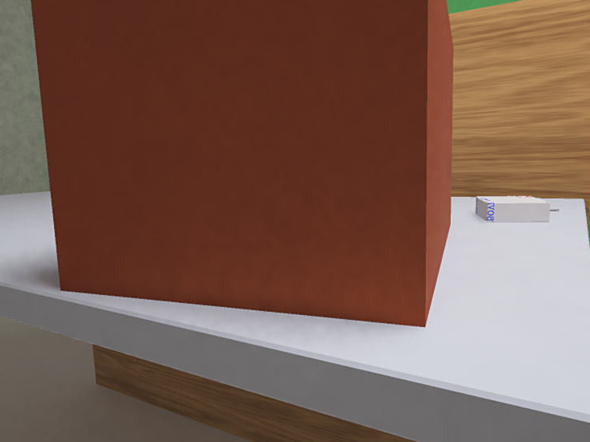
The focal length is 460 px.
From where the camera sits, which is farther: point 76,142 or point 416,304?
point 76,142

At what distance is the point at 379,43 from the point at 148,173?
162mm

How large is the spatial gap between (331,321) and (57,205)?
0.701ft

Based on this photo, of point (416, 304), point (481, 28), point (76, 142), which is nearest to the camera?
point (416, 304)

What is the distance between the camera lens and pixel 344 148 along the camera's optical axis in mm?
249

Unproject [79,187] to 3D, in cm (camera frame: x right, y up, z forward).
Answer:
(-15.0, 2.3, 31.8)

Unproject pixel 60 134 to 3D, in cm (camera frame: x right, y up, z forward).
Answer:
(-16.3, 6.0, 31.7)

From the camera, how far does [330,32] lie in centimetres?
24.3

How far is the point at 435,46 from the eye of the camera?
0.274 m

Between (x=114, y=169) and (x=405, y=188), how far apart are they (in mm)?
190

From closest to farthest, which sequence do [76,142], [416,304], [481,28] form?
1. [416,304]
2. [76,142]
3. [481,28]

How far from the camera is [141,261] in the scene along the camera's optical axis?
1.010 feet

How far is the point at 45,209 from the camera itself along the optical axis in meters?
0.962

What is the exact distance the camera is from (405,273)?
0.810 ft

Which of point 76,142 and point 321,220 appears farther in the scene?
point 76,142

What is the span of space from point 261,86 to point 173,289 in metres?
0.143

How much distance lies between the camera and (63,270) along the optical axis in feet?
1.096

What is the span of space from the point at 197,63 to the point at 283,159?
0.079m

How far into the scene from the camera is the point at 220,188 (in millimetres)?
279

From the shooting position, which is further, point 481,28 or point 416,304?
point 481,28

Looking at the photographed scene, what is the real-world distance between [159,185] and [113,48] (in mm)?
92

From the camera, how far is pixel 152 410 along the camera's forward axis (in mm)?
1628

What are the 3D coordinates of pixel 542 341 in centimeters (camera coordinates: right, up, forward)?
(12.1, -5.9, 22.6)
